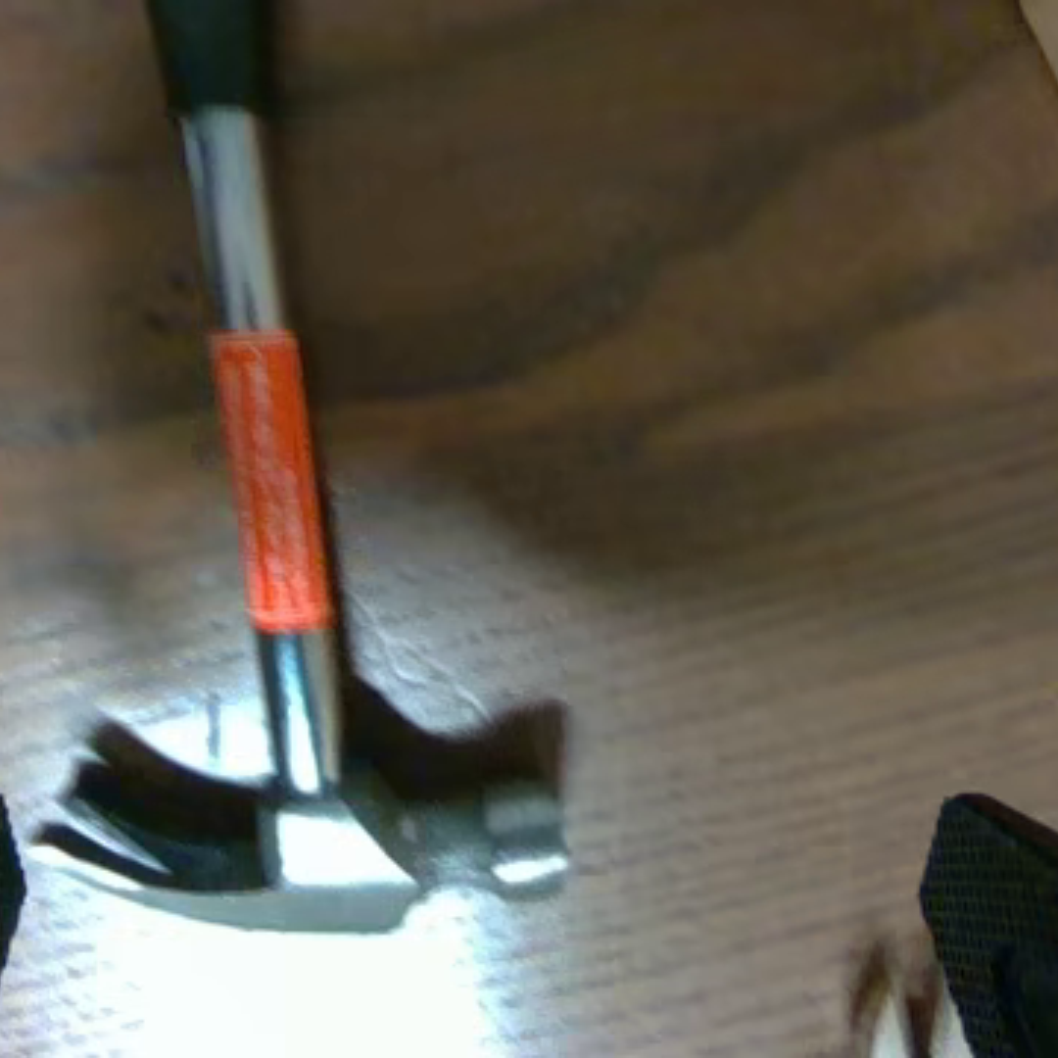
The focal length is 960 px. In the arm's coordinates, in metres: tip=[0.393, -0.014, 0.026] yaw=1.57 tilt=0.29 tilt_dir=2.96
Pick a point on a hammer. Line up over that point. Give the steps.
Hammer: pixel (312, 853)
Going straight down, the gripper lands at: (450, 739)
Gap right in the image ≈ -0.018 m
Gap up in the image ≈ -0.011 m
Image right, in the arm's axes = (cos(yaw), sin(yaw)) = (cos(1.57), sin(1.57)) = (0.001, 1.000)
Image up, in the arm's axes = (-sin(yaw), cos(yaw)) = (-1.000, 0.001)
Move = gap right × image right + gap up × image up = -0.018 × (0.001, 1.000) + (-0.011) × (-1.000, 0.001) = (0.011, -0.018) m
New position = tip + move = (0.393, -0.014) + (0.011, -0.018) = (0.404, -0.032) m
Length of the move = √(0.011² + (-0.018)²) = 0.021 m
Lined up before moving (within 0.02 m)? 0.021 ≥ 0.02, so no
